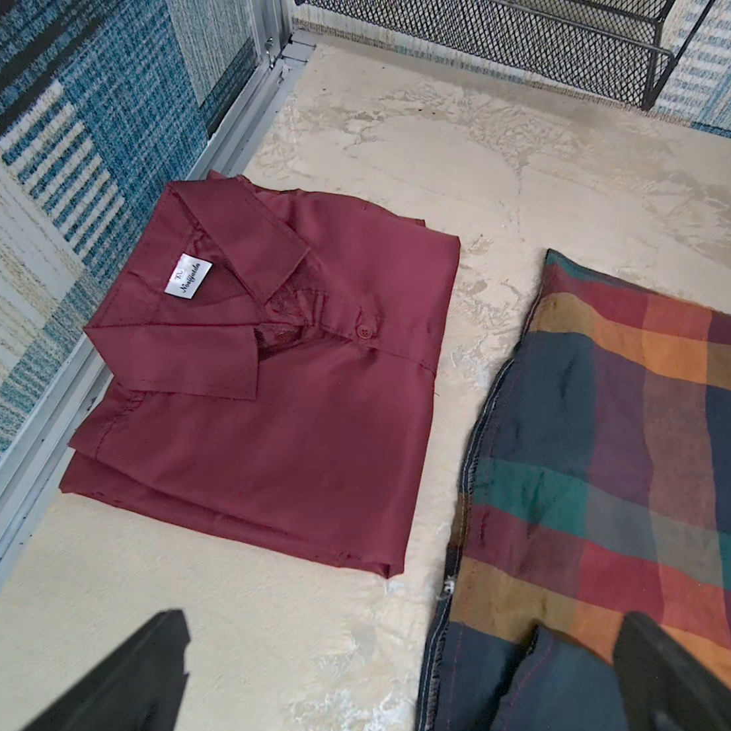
(1) Quick check: is the maroon shirt seen at (x=255, y=433) less than 100mm wide? (Y/N)
Solution: N
(2) what sideways direction should the maroon shirt seen at (x=255, y=433) move in to be centred in the image horizontally?
Solution: right
